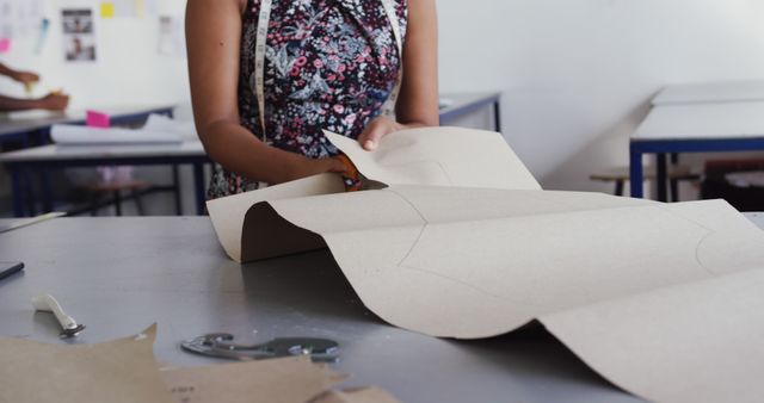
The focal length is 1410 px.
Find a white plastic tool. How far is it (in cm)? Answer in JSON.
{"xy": [59, 314], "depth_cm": 198.9}
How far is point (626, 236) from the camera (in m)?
2.041
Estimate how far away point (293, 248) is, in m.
2.302
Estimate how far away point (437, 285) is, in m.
1.923
